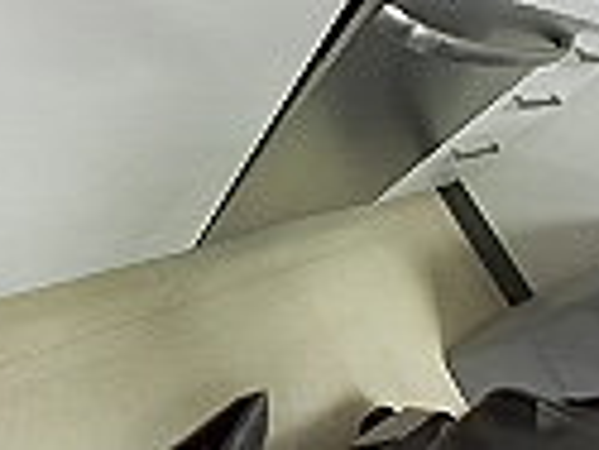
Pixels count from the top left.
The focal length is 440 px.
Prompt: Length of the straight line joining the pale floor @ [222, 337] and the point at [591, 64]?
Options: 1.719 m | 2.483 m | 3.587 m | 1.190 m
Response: 1.190 m

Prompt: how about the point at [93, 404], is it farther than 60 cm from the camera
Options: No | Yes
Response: Yes

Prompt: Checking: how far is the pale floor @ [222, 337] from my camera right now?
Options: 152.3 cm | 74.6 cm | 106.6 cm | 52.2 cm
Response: 106.6 cm

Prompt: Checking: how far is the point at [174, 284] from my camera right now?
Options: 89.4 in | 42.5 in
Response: 42.5 in

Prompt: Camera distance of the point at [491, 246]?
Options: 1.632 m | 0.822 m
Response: 1.632 m

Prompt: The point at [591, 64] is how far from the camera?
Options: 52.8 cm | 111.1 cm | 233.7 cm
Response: 111.1 cm

